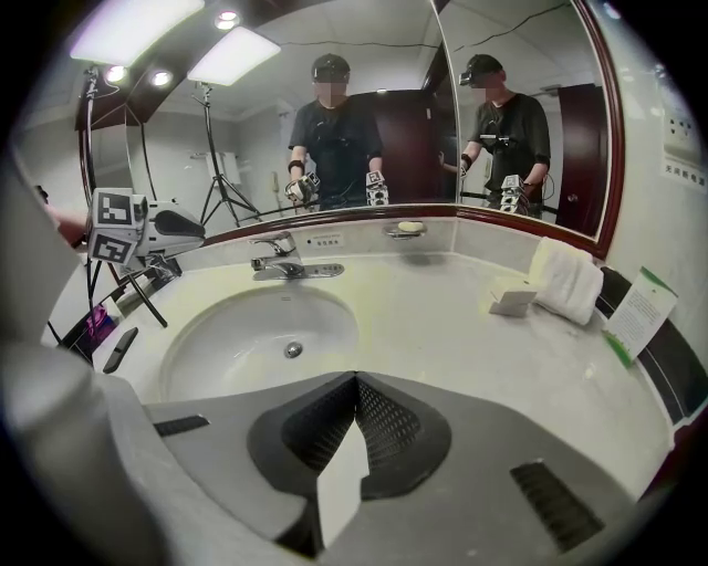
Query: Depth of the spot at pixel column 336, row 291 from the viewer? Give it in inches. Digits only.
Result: 13.7
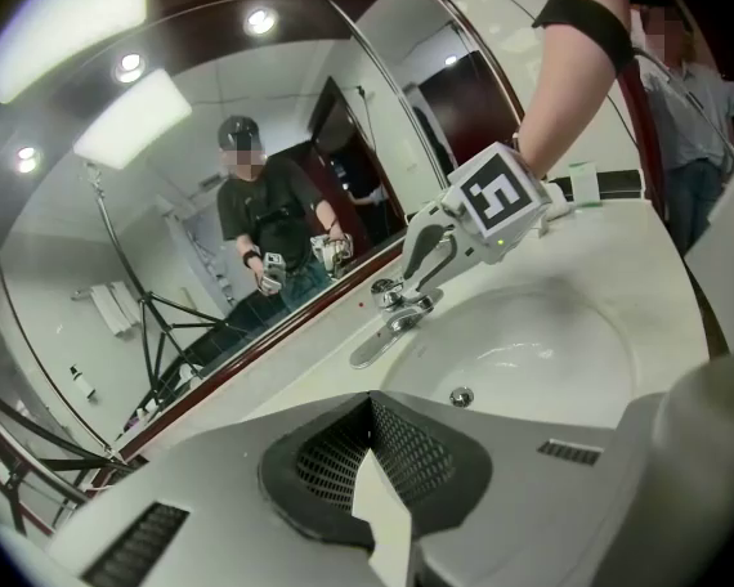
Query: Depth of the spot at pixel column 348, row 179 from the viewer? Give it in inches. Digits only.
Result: 69.7
